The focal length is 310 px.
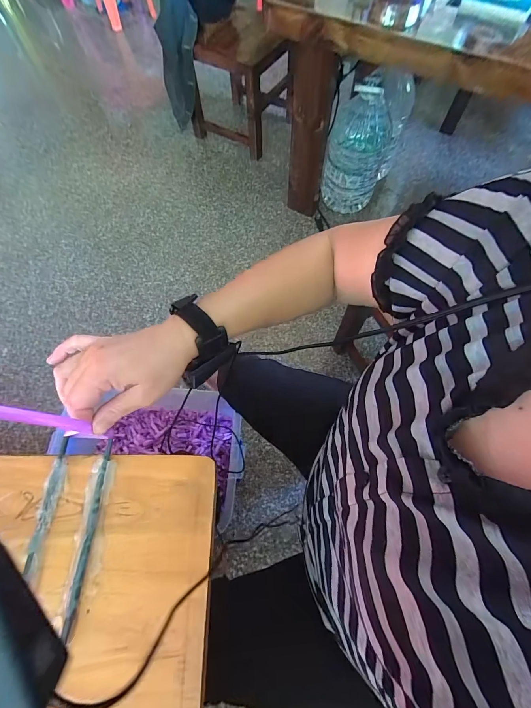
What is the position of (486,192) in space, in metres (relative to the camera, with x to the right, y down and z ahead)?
(0.169, -0.124, 0.236)

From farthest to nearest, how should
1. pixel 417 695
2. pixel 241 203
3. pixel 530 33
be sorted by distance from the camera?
pixel 241 203 → pixel 530 33 → pixel 417 695

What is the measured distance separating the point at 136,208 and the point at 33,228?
503 millimetres

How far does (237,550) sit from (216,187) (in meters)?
1.573

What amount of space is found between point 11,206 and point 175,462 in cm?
196.0

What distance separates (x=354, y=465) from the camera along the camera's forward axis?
27.7 centimetres

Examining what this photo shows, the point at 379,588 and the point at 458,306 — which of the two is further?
the point at 458,306

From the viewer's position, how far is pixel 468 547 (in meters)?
0.174

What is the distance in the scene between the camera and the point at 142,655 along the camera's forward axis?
0.258 m

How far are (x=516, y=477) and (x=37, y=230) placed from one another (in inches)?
75.73

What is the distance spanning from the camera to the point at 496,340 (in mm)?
203

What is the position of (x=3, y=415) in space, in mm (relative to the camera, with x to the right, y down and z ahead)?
(-191, 45, 225)

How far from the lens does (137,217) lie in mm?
1486

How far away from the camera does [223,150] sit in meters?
1.709

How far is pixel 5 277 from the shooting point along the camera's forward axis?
1.372 metres

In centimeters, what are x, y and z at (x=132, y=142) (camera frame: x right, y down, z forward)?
(-74.7, -119.0, 174.0)

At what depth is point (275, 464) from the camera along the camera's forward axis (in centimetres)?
102.0

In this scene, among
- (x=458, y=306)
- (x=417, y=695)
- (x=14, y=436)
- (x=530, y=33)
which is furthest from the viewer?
(x=14, y=436)

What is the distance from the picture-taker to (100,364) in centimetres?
26.9

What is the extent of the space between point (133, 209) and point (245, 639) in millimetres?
1649

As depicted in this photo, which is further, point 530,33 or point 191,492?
point 530,33

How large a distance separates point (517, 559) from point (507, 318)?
0.138 m

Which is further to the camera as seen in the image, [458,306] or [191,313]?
[191,313]
